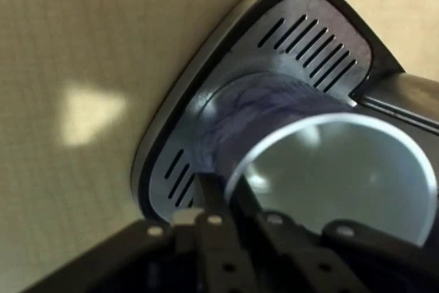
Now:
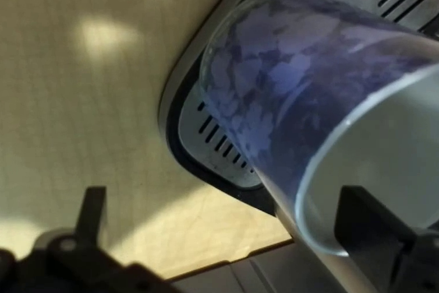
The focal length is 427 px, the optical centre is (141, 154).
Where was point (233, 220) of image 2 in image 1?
hidden
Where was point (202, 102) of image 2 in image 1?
[171, 167]
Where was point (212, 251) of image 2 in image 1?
out of view
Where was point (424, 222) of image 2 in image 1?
hidden
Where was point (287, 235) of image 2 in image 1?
hidden
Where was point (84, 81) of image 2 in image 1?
[61, 161]
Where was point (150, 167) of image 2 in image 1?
hidden
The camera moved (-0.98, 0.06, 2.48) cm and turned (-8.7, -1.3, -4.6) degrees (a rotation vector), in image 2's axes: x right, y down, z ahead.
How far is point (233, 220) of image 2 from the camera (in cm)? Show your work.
Match in image 1: hidden, so can't triangulate
Estimated depth ≈ 30.6 cm
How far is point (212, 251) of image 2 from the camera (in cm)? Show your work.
Match in image 1: out of view, so can't triangulate
Estimated depth ≈ 31.9 cm
